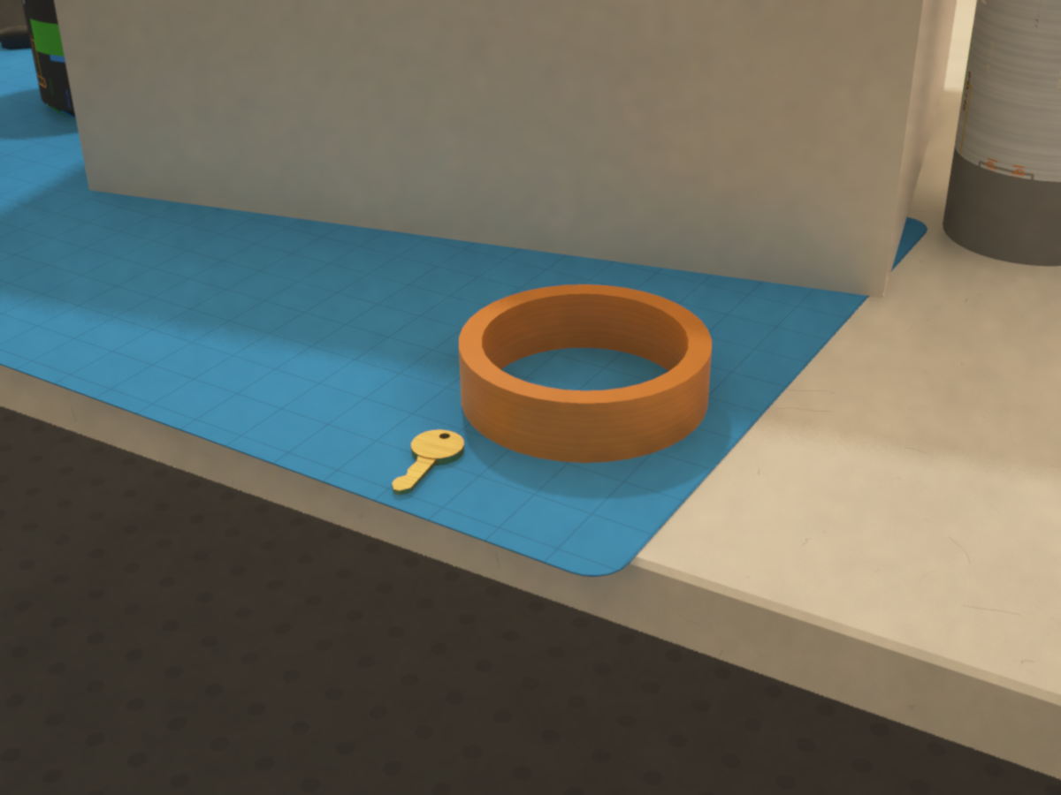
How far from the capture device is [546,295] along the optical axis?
1.742 ft

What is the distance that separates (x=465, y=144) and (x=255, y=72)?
0.106 metres

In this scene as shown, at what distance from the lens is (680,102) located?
1.865 ft

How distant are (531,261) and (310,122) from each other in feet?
0.407

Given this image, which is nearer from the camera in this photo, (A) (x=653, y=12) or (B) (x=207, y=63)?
(A) (x=653, y=12)

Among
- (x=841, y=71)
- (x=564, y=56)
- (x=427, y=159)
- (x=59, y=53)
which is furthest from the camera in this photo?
(x=59, y=53)

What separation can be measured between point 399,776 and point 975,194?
76.4cm

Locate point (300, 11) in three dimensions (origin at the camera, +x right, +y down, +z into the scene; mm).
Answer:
(-103, -173, 607)

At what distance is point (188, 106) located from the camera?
2.139 ft

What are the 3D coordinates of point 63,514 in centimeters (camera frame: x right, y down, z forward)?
(-52.0, 13.0, 151.2)

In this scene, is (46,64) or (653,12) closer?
(653,12)

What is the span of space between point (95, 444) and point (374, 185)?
3.633 feet

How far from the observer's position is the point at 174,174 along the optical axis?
2.212ft

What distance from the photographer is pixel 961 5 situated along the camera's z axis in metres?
0.997

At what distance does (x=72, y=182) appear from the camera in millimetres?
707

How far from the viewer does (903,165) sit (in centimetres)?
56.4

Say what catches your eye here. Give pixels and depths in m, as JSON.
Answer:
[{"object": "key", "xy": [429, 457], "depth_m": 0.470}]

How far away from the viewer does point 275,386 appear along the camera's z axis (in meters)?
0.520
